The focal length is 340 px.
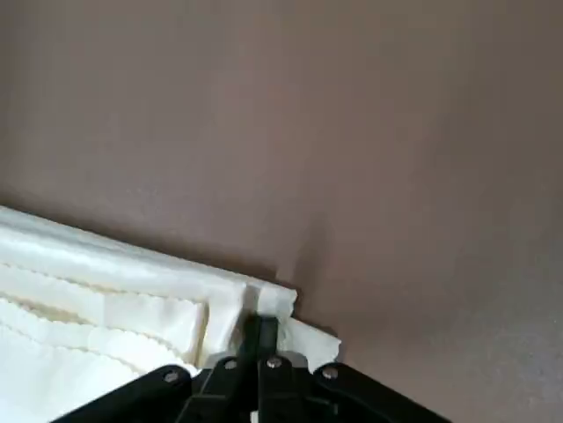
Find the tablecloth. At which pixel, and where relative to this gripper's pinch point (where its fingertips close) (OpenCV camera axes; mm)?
(115, 308), offset (-69, -10, 3)

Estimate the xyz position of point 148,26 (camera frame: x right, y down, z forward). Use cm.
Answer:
(-6.1, -8.4, 15.2)

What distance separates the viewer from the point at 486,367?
140 millimetres

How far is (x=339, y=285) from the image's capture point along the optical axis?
14.7 cm

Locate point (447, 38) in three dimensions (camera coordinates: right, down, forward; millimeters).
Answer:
(64, -68, 131)

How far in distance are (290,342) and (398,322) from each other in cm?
4.7

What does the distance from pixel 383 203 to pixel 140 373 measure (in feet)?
0.445

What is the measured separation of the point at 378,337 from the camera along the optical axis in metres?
0.146

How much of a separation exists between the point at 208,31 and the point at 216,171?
2.40 inches

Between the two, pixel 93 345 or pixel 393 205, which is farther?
pixel 93 345

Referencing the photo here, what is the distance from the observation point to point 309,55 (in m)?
0.141

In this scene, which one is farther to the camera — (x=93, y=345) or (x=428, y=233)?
(x=93, y=345)

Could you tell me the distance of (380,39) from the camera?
136 millimetres

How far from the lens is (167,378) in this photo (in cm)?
10.0

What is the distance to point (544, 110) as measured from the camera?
0.128 metres

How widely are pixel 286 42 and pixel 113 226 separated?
0.380 ft

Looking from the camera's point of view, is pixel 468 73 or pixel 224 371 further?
pixel 468 73

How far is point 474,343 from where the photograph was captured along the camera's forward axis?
0.139 m
